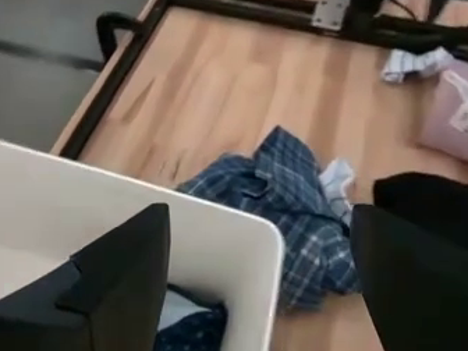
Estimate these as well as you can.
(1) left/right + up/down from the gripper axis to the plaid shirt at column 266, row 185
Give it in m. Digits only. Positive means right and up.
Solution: [0.042, -0.164]
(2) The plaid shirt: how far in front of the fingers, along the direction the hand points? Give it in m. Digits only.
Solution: 0.382
